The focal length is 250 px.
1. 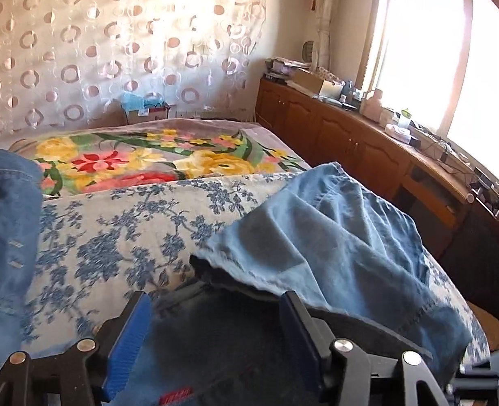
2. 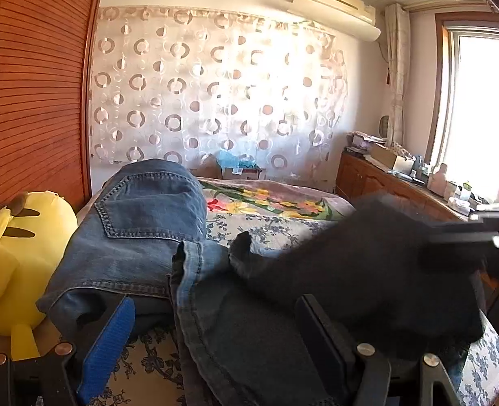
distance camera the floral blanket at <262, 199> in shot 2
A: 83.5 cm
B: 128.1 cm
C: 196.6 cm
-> B
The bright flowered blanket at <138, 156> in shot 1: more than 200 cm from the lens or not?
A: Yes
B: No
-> B
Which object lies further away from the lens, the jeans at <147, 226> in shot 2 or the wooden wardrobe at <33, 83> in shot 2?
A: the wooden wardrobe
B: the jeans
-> A
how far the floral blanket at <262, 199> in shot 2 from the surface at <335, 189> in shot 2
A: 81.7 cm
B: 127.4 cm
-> B
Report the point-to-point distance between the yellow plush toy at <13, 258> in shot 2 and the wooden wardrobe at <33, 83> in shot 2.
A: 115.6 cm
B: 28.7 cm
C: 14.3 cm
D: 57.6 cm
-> D
